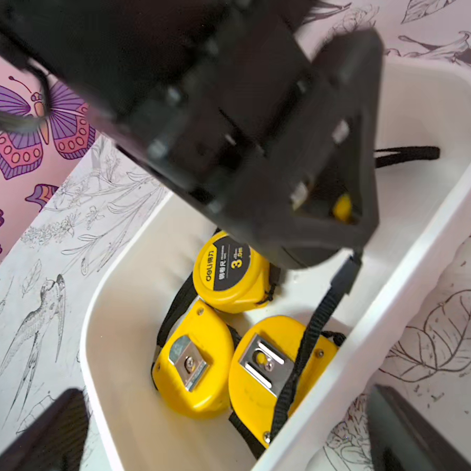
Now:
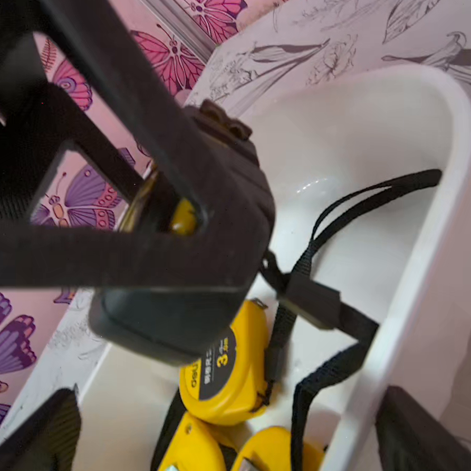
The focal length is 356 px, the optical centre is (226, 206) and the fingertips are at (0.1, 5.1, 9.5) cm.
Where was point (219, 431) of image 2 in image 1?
[223, 316]
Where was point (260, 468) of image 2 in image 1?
[269, 341]
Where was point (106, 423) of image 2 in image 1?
[119, 302]
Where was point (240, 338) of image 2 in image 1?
[253, 250]
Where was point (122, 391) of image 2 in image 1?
[137, 277]
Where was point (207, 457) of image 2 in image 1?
[217, 332]
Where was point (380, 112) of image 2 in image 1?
[424, 98]
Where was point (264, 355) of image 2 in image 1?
[270, 265]
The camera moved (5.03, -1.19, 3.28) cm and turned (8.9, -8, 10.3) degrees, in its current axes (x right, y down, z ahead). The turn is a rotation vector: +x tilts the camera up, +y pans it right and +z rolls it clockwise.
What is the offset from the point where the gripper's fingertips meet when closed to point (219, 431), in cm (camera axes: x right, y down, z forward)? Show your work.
Same point in image 1: (223, 316)
Lens distortion: small
Corrected for the turn = (223, 316) rotated by (-8.9, 8, -10.3) degrees = (301, 376)
Parallax in x = 301 - 219 = 82 px
Pixels from centre = 301 - 226 = 75 px
Depth = (focal length · move right - pixels from centre · move ahead) / parallax = (356 · 5.03 - 75 · 3.28) / 82 = (1790.68 - 246) / 82 = 1544.68 / 82 = 18.8 cm
Right of the camera ≈ -0.3 cm
Down from the camera ≈ 11.1 cm
From the fingertips = (right, down, depth) - fingertips = (-0.3, 11.1, 18.8) - (0.1, 5.1, 9.5) = (-0.4, 6.0, 9.3) cm
Between the fingers? no
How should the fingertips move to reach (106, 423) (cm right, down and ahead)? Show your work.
Same point in image 1: (119, 302)
Lens distortion: small
Corrected for the turn = (119, 302) rotated by (-8.9, 8, -10.3) degrees = (191, 375)
Parallax in x = 191 - 106 = 85 px
Pixels from centre = 191 - 226 = -35 px
Depth = (focal length · move right - pixels from centre · move ahead) / parallax = (356 · 5.03 - (-35) · 3.28) / 85 = (1790.68 - (-114.8)) / 85 = 1905.48 / 85 = 22.4 cm
Right of the camera ≈ -7.5 cm
Down from the camera ≈ 12.8 cm
From the fingertips = (right, down, depth) - fingertips = (-7.5, 12.8, 22.4) - (0.1, 5.1, 9.5) = (-7.6, 7.7, 12.9) cm
Between the fingers? no
